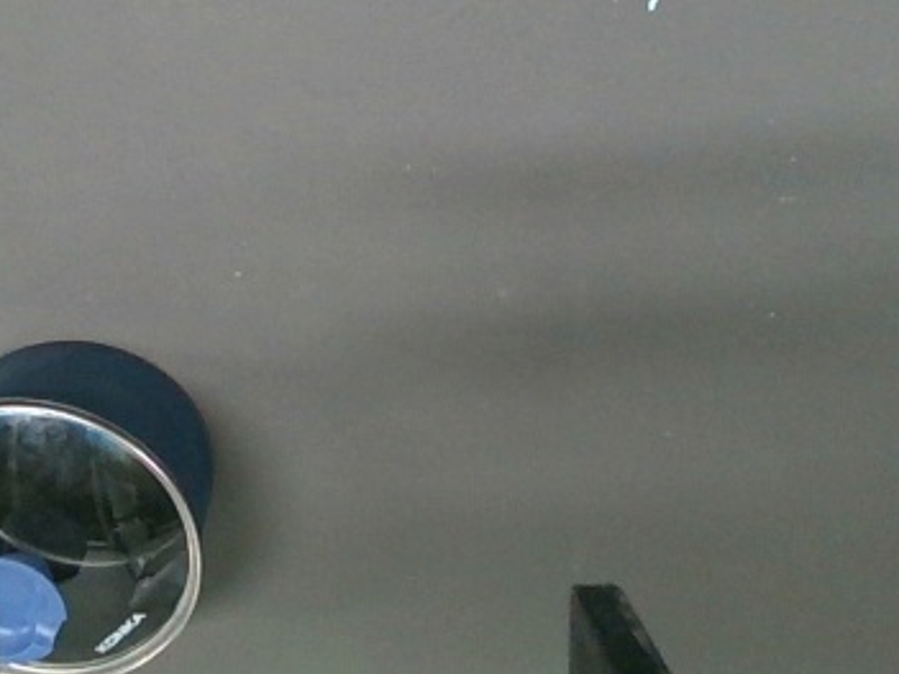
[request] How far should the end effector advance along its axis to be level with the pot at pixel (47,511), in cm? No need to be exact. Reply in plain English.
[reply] The forward distance from the fingertips along the gripper's axis to the pot at pixel (47,511) is 34 cm.
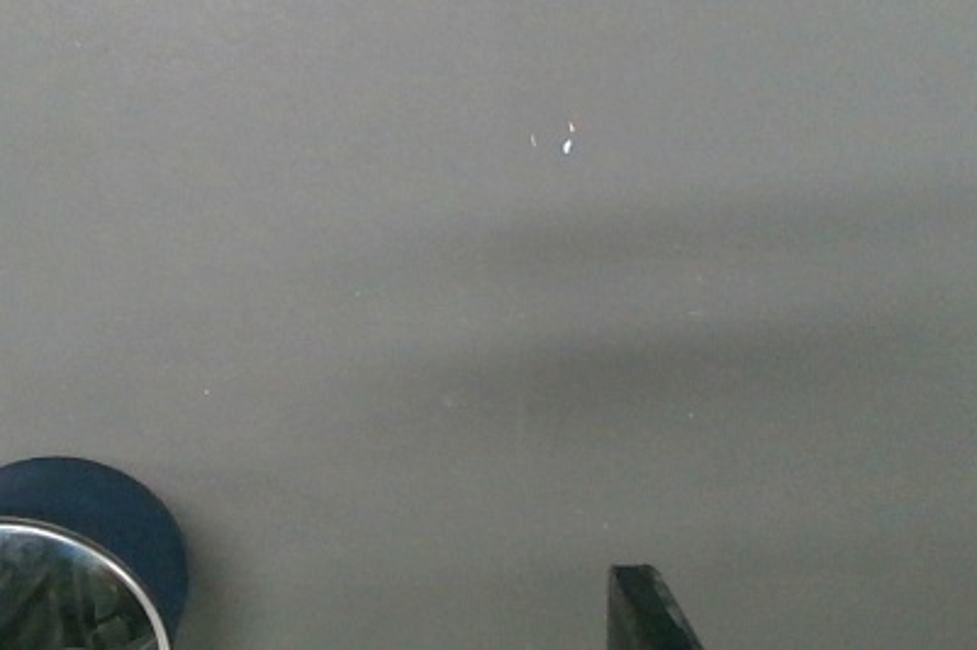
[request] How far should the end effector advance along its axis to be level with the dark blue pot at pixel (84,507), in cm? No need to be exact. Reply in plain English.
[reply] The forward distance from the fingertips along the gripper's axis to the dark blue pot at pixel (84,507) is 36 cm.
